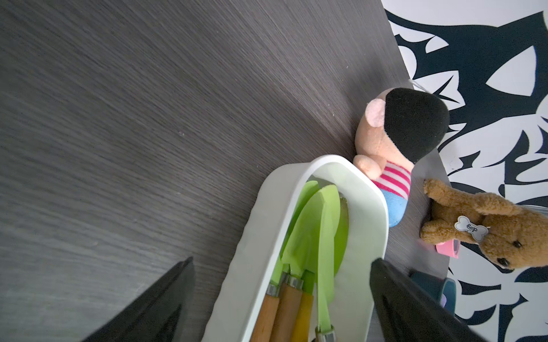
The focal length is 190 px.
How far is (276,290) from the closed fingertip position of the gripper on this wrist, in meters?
0.09

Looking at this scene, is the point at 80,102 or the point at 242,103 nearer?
the point at 80,102

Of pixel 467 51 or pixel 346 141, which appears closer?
pixel 346 141

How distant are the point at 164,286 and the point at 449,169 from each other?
0.87 metres

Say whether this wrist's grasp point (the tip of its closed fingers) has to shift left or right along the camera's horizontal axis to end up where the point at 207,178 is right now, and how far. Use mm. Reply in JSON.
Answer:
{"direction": "left", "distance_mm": 58}

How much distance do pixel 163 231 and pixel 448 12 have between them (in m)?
0.51

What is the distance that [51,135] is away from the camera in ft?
0.34

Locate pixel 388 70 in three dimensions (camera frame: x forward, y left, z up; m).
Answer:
(0.359, -0.207, 0.165)

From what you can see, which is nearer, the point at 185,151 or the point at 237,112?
the point at 185,151

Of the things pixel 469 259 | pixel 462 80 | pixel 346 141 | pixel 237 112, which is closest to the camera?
pixel 237 112

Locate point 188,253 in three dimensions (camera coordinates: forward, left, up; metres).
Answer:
(0.149, 0.070, -0.065)

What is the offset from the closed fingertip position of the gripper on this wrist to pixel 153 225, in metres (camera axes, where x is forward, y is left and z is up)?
(0.039, 0.088, 0.010)

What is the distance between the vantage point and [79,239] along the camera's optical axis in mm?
112

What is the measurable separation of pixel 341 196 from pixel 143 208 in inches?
7.34

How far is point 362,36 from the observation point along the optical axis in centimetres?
29.7

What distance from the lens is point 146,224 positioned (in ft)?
0.43

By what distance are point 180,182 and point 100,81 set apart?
7.5 cm

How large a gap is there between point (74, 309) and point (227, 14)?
221 millimetres

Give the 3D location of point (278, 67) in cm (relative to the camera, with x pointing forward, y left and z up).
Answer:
(19.7, 0.0, 9.3)

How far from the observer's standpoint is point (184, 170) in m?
0.15

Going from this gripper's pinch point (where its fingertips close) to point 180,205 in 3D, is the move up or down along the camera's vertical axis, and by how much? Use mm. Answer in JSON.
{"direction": "up", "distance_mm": 22}

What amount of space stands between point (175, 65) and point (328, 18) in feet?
0.67

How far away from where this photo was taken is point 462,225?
44.3cm

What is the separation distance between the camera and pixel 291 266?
0.17 m

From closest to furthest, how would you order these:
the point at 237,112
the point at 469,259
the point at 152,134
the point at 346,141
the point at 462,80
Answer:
the point at 152,134
the point at 237,112
the point at 346,141
the point at 462,80
the point at 469,259

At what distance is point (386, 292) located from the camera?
86 mm

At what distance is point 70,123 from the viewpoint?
0.11 m
